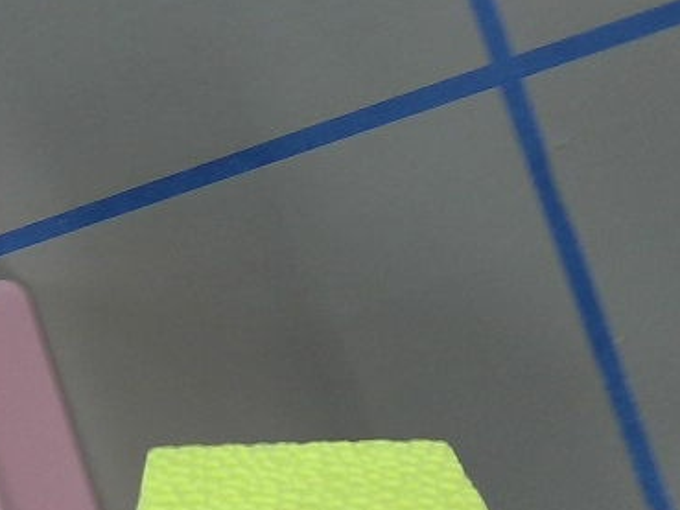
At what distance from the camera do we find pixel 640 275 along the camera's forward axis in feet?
1.250

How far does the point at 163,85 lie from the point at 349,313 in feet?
0.443

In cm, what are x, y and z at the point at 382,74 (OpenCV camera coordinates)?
(1.8, -8.0, 37.6)

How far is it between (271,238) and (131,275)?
0.070 meters

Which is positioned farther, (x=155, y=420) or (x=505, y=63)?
(x=155, y=420)

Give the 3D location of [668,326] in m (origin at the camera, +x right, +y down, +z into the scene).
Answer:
(0.139, 0.030, 0.383)

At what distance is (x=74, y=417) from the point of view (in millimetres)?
407

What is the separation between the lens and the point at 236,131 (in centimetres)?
38.3

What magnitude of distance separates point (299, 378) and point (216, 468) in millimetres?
261

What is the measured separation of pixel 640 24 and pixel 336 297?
17.3 cm

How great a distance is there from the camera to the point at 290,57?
0.377 m

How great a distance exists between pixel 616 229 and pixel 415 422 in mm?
122

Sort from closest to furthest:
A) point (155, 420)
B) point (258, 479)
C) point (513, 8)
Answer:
point (258, 479)
point (513, 8)
point (155, 420)

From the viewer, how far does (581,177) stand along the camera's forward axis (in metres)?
0.377

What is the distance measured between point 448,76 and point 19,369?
228 mm

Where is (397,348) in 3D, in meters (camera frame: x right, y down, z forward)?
(0.025, 0.042, 0.392)

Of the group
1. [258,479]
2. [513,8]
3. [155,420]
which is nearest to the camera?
[258,479]

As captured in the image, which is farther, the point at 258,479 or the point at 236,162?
the point at 236,162

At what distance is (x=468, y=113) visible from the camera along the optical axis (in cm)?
37.6

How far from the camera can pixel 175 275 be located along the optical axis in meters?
0.394

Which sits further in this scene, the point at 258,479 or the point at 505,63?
the point at 505,63

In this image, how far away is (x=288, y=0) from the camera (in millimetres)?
374

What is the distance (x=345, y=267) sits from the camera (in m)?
0.388
